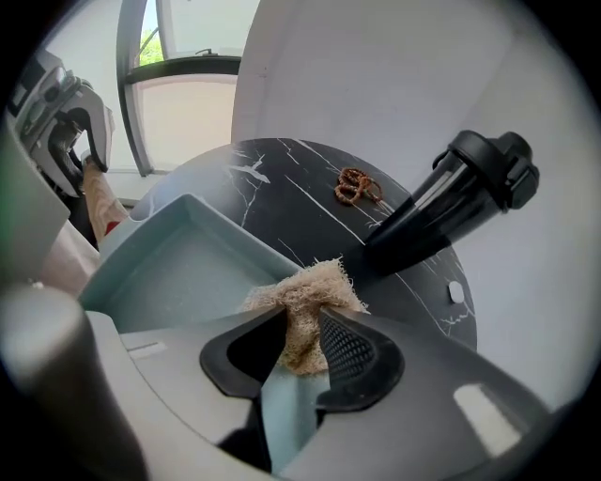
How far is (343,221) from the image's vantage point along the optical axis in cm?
21.9

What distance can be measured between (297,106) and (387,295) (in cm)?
68.7

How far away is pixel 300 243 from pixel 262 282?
66 mm

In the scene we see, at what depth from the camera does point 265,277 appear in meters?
0.13

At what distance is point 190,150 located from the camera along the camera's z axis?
29.90 inches

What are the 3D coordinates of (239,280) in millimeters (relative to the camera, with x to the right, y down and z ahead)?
(-56, 40, 121)

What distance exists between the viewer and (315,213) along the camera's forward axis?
0.21 m

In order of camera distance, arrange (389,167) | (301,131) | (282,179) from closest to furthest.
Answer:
(282,179)
(301,131)
(389,167)

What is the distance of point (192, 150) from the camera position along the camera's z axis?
764 mm

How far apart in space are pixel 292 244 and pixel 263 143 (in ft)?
0.89

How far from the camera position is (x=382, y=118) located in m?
0.48

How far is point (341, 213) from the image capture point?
228 mm

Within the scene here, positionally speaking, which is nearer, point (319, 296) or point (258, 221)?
point (319, 296)

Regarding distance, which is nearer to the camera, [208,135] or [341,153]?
[341,153]

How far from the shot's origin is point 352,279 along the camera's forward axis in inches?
6.52

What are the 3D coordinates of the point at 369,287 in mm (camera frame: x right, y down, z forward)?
(88, 64, 166)

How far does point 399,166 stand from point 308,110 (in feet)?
1.86

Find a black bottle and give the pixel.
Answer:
(451,206)
